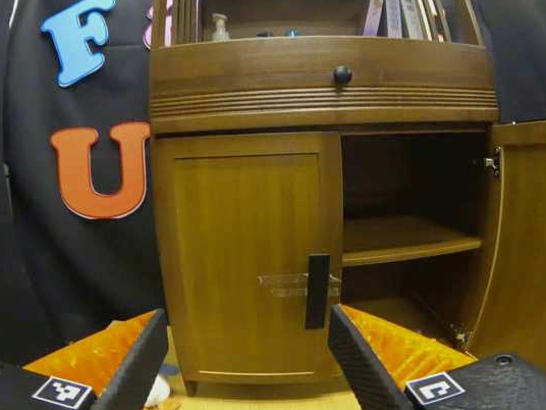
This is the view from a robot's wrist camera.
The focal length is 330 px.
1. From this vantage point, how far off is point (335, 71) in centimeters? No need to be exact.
About 39 cm.
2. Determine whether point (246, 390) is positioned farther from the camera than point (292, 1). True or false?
False.
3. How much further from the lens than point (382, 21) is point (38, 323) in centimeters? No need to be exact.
About 14 cm.
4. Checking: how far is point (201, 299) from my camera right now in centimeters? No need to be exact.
About 46 cm.
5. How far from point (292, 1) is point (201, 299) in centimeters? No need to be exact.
About 75 cm.
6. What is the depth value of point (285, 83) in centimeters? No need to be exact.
About 39 cm.
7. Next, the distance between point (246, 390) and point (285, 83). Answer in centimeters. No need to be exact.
About 59 cm.
